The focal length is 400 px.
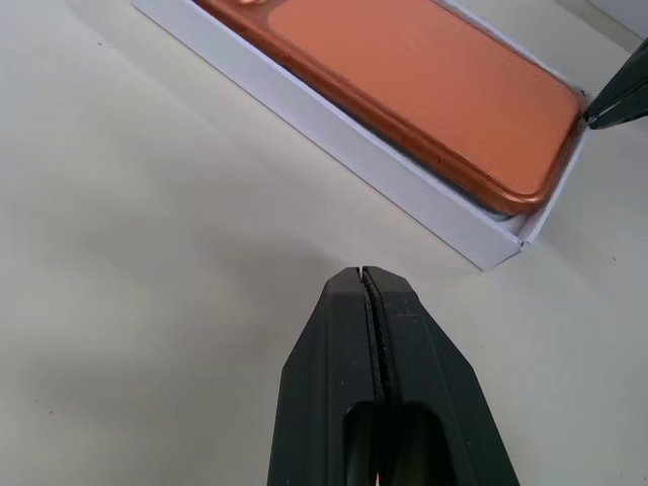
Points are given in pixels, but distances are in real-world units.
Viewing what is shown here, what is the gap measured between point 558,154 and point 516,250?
4.3 centimetres

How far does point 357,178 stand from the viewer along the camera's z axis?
14.5 cm

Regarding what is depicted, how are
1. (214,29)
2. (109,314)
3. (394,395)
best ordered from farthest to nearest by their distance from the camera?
1. (214,29)
2. (109,314)
3. (394,395)

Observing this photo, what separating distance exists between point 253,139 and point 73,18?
87mm

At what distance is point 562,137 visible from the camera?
14.2cm

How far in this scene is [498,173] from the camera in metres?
0.125

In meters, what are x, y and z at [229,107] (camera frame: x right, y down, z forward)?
(-0.035, -0.051, 0.147)

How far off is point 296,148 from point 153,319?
76 millimetres

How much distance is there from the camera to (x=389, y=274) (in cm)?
8.9

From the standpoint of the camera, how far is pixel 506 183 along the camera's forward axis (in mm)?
124

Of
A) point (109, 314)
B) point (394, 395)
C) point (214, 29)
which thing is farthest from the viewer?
point (214, 29)

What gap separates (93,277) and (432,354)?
92 millimetres

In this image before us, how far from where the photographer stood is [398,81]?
13.6cm

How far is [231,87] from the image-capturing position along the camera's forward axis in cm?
15.1

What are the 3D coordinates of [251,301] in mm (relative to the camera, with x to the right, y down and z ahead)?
(-20, 16, 112)

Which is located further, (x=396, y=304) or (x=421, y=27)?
(x=421, y=27)

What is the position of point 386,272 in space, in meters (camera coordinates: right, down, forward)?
(0.014, 0.006, 0.090)

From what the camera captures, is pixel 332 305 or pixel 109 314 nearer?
pixel 332 305

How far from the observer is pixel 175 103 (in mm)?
143

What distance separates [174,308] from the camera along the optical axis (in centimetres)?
10.8

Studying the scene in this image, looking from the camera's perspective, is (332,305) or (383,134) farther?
(383,134)

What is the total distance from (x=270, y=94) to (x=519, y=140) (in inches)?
3.47

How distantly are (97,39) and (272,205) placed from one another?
96 mm
